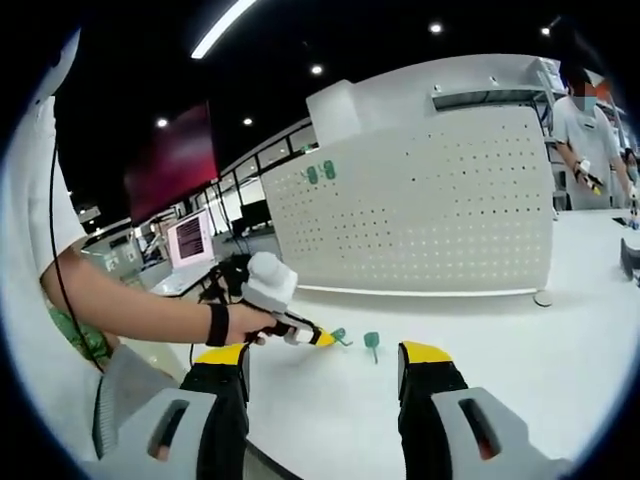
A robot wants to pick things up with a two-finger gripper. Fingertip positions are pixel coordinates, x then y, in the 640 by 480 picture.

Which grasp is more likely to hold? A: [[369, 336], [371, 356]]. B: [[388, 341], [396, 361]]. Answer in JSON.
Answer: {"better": "A", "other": "misses"}

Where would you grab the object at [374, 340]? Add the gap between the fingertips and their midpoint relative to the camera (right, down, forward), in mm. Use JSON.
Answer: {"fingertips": [[361, 342], [380, 350]], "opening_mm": 41, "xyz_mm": [80, 166, 321]}

